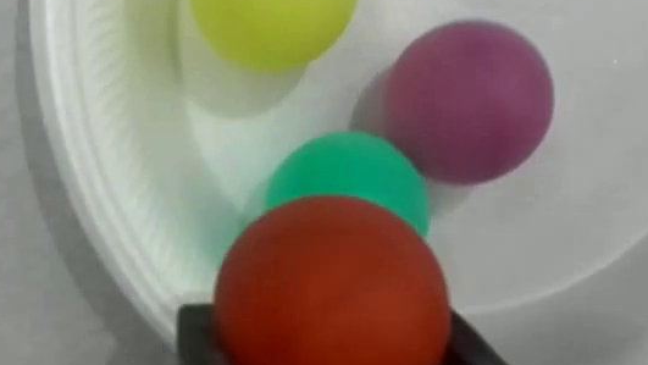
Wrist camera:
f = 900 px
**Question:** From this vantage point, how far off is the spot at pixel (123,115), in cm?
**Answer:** 21.0

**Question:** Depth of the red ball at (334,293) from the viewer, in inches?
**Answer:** 5.6

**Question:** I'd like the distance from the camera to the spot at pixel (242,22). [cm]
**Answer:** 20.1

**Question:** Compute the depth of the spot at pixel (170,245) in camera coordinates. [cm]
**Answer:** 21.3

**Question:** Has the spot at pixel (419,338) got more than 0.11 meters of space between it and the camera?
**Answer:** yes

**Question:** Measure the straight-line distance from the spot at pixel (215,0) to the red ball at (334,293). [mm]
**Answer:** 88

